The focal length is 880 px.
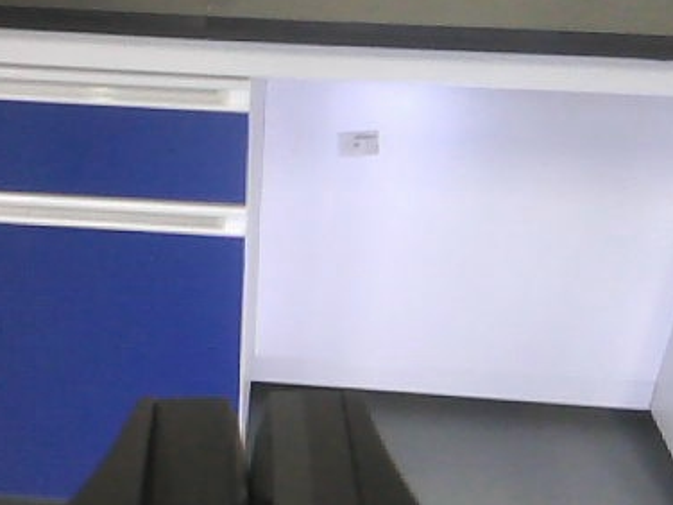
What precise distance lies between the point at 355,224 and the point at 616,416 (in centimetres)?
57.2

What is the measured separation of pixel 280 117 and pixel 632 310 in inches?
24.88

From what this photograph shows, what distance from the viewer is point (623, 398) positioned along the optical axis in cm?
152.8

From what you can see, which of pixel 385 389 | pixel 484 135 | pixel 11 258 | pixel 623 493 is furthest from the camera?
pixel 385 389

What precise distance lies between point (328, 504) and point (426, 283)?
133.2 centimetres

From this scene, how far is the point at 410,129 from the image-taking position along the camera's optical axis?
1.286 meters

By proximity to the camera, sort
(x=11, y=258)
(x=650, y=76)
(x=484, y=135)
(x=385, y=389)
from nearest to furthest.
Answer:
(x=650, y=76) < (x=11, y=258) < (x=484, y=135) < (x=385, y=389)

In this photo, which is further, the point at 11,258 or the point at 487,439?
the point at 487,439

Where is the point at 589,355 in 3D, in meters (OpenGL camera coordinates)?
(0.403, -0.165, -1.483)

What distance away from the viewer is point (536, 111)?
1.275 metres

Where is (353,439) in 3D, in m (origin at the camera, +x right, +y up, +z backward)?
(0.002, -0.021, -0.103)

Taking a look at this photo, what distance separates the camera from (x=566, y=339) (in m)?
1.468

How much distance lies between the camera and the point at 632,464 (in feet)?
4.782

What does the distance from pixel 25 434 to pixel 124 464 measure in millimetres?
1084

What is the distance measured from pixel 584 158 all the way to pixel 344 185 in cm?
34.1

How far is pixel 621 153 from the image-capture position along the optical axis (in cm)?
130.9

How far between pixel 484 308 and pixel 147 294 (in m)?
0.628

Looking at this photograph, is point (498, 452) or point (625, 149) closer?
point (625, 149)

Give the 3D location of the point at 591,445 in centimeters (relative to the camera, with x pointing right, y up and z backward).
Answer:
(40.5, -30.9, -148.5)

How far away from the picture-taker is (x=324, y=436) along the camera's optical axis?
10.2 centimetres

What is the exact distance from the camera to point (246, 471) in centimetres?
10.1

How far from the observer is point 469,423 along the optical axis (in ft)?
4.919

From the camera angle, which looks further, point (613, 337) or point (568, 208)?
point (613, 337)
